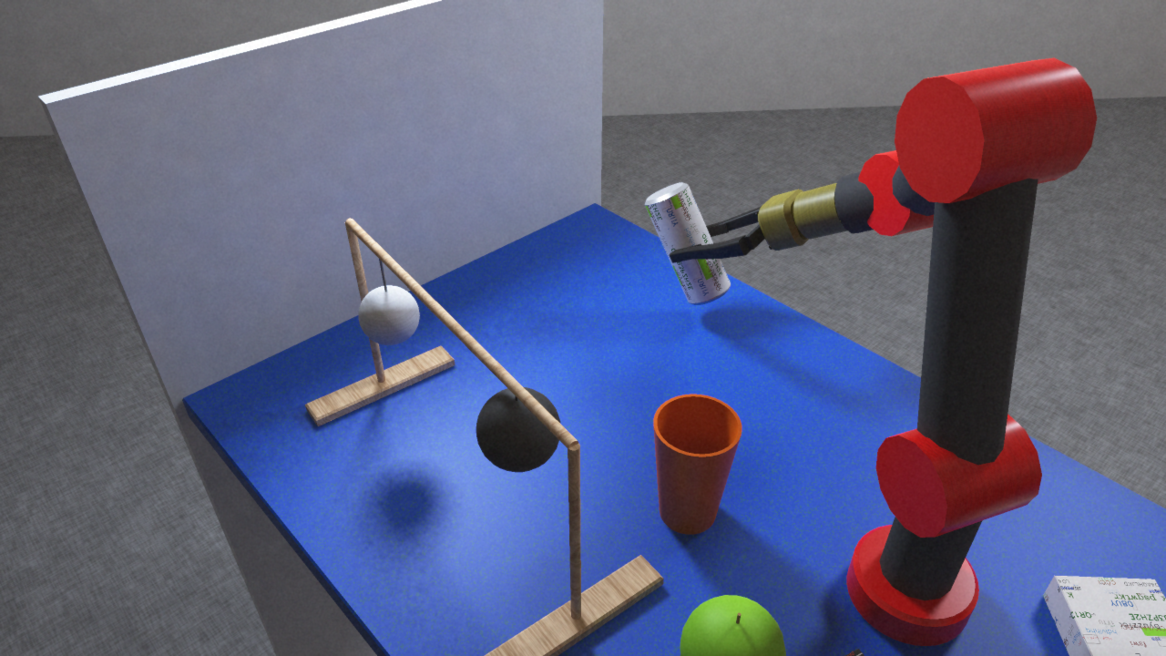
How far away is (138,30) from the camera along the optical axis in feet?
9.421

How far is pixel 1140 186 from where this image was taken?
275.2 cm

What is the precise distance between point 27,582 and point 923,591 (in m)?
1.624

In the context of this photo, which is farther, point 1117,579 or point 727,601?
point 1117,579

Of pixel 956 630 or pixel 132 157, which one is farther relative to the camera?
pixel 132 157

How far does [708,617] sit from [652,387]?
1.072ft

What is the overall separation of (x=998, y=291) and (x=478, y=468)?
489 mm

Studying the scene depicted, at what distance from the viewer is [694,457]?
0.672 metres

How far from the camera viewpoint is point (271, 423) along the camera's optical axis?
33.90 inches

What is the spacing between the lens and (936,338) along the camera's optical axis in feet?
1.807

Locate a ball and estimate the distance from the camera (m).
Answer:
[515,432], 0.592 m

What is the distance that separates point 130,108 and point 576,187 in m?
0.584

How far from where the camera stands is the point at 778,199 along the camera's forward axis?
2.794ft

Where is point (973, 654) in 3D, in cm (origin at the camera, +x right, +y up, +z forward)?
(30.6, -25.6, 65.8)

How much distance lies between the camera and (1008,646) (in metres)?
0.663

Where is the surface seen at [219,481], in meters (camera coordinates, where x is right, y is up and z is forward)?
(-0.423, -0.179, 0.976)

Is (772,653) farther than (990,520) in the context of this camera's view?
No

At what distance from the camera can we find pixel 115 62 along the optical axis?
2932 millimetres
